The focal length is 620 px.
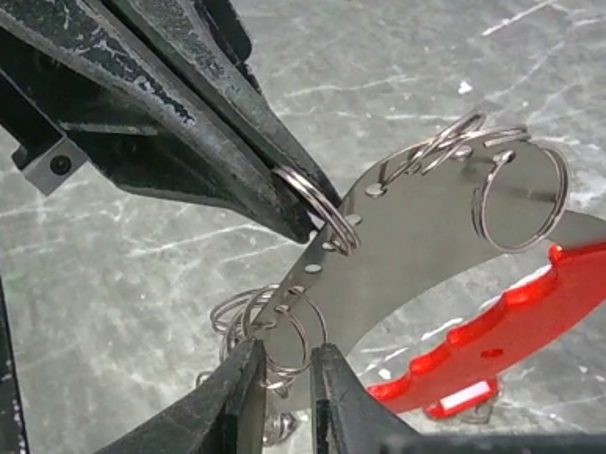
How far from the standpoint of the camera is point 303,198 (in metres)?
0.13

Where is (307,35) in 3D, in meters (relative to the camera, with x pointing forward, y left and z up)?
(0.623, -0.005, 0.188)

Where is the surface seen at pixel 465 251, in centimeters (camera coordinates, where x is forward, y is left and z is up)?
(13.8, -3.7, -0.6)

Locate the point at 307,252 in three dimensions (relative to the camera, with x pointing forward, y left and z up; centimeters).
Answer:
(13.8, -0.1, -0.6)

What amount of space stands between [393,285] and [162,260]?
388 millimetres

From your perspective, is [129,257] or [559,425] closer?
[559,425]

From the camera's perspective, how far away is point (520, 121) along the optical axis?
0.49 metres

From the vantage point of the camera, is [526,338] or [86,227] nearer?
[526,338]

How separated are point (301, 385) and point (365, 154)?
357 millimetres

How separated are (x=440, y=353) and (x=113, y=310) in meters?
0.36

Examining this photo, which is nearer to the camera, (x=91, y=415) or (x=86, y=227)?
(x=91, y=415)

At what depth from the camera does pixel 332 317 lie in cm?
15.6

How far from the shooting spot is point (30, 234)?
22.54 inches

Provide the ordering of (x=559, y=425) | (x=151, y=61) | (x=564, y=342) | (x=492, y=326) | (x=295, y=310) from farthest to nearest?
(x=564, y=342) → (x=559, y=425) → (x=492, y=326) → (x=295, y=310) → (x=151, y=61)

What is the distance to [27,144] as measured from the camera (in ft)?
0.60

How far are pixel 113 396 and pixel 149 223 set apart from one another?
15.7 cm

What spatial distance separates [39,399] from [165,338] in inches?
4.26

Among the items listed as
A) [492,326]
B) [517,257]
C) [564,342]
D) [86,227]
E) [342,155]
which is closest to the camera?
[492,326]

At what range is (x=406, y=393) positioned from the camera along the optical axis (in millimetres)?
205

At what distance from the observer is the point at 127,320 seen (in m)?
0.48

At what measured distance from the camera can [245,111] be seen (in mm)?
126

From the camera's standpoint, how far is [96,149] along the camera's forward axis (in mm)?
174
